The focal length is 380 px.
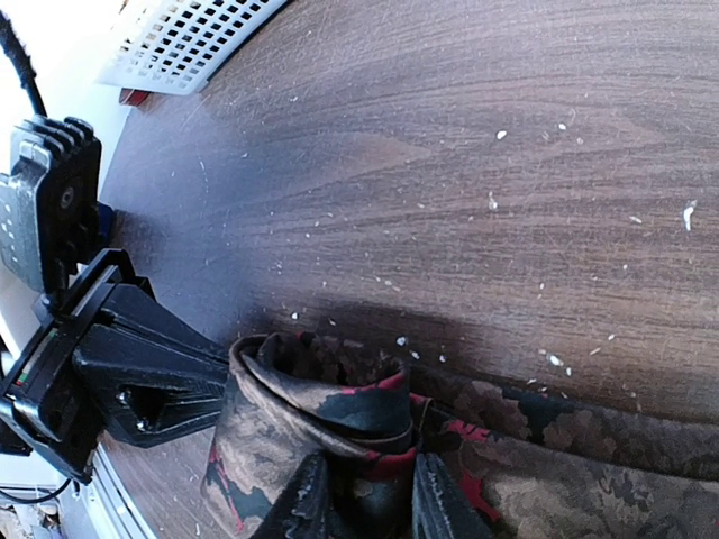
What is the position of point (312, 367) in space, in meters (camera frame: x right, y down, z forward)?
(-0.016, 0.032, 0.117)

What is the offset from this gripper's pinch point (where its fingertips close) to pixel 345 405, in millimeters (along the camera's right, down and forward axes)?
(-6, -21, -4)

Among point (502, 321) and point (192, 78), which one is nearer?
point (502, 321)

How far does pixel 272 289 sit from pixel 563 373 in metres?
0.129

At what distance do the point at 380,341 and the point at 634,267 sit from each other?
0.086 metres

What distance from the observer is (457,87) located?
135 millimetres

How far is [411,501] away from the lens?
3.26 inches

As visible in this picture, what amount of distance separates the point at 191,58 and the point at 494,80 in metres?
0.263

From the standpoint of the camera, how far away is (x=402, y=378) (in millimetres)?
94

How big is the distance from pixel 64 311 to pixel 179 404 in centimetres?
6.5

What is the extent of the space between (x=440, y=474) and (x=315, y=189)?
0.434ft

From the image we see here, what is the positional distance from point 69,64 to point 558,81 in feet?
2.482

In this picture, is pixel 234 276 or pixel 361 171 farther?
pixel 234 276

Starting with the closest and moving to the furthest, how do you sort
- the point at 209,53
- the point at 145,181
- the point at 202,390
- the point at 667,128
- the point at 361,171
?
1. the point at 667,128
2. the point at 202,390
3. the point at 361,171
4. the point at 209,53
5. the point at 145,181

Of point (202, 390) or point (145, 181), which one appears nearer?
point (202, 390)

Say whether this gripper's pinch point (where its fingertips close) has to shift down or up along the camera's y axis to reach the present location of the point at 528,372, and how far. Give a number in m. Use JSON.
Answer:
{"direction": "up", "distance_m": 0.025}

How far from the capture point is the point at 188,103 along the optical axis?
329 mm

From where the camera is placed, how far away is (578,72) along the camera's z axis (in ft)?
0.344

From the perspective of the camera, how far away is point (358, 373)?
114mm

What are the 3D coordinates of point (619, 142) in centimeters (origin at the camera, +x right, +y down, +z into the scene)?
(7.7, -3.8, 9.3)

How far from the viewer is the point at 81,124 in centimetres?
9.1

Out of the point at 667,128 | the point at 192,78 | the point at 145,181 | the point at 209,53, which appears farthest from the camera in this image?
the point at 145,181

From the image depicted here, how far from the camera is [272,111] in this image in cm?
21.5

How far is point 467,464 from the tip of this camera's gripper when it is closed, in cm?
2.7

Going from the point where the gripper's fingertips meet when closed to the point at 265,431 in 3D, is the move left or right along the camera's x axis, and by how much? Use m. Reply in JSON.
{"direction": "left", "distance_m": 0.029}

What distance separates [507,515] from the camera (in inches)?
3.20

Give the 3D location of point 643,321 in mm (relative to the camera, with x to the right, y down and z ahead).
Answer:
(73, 14, 81)
